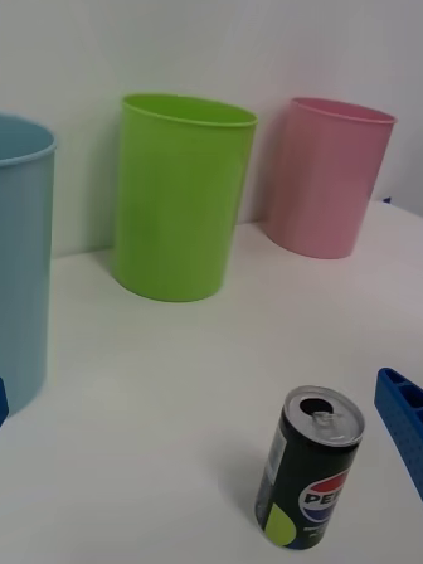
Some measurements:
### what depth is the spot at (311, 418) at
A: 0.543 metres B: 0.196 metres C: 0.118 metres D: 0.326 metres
D

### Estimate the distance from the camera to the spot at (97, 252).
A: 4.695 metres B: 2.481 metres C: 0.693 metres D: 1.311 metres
C

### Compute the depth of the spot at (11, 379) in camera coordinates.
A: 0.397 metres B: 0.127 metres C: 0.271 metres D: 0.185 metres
A

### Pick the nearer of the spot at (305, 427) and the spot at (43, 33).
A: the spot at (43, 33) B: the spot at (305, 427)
B

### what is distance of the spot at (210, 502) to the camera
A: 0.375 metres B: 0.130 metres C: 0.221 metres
A

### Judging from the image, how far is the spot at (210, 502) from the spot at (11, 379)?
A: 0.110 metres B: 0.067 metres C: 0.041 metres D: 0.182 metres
D

